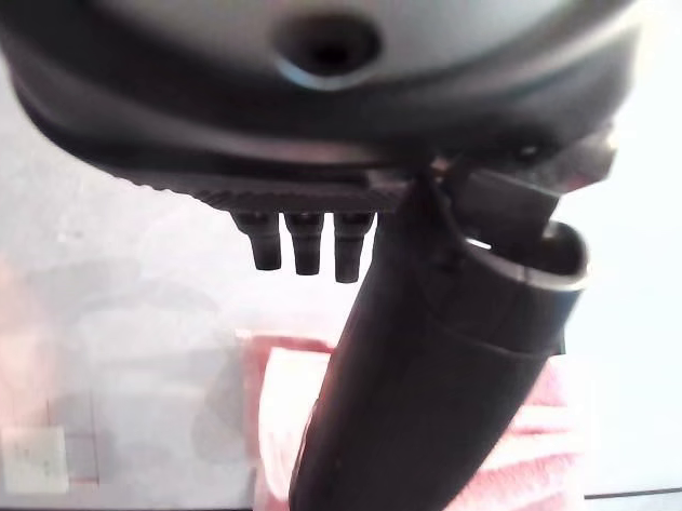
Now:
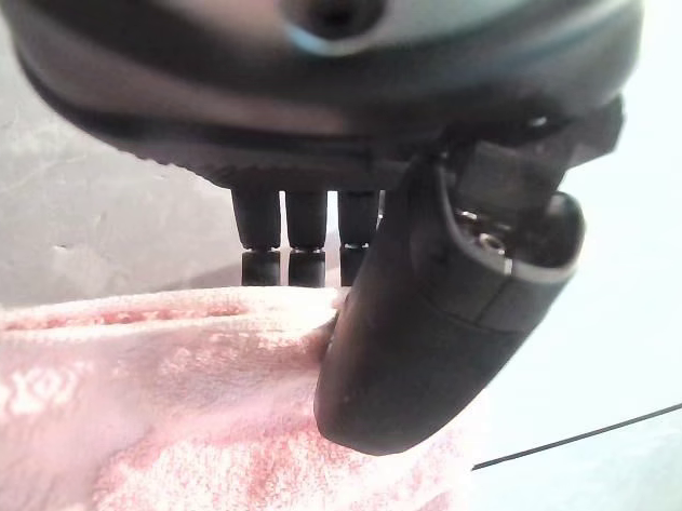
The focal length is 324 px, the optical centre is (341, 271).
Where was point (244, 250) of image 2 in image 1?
moved
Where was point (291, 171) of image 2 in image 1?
on the gripper
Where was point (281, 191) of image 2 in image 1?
on the gripper
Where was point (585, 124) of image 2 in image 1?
on the gripper
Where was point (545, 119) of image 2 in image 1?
on the gripper
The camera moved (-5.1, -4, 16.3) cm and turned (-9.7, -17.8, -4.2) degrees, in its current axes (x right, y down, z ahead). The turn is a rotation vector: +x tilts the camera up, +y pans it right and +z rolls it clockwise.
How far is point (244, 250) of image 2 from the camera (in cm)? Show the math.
In image 1: it moved, so can't triangulate
Depth by eye ≈ 5.0 cm
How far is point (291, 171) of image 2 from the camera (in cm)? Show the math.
In image 1: it moves with the camera, so can't triangulate
Depth by eye ≈ 7.4 cm
